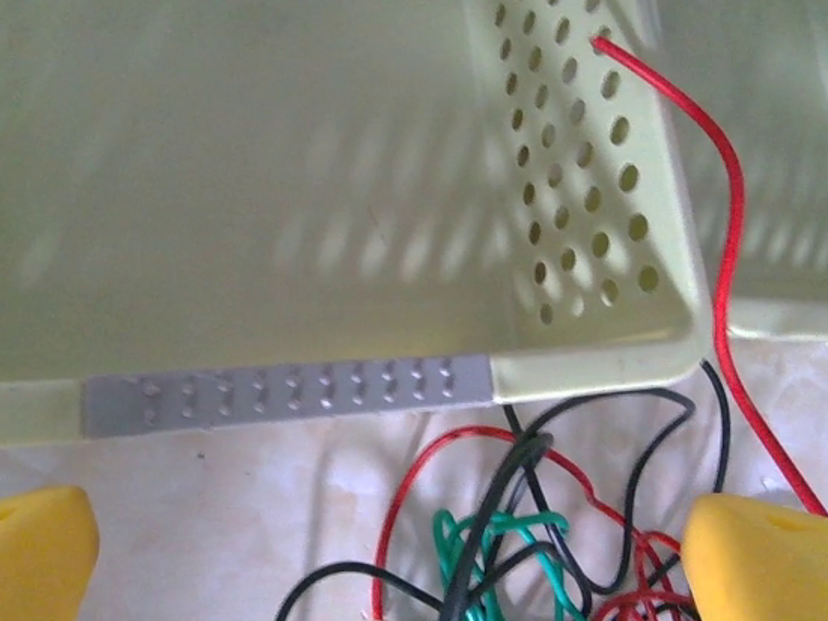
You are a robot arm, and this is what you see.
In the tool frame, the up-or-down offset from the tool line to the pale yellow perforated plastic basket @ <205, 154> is three centimetres up.
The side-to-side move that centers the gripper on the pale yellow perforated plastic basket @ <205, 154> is six centimetres to the left.
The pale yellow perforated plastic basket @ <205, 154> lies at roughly twenty centimetres from the camera.
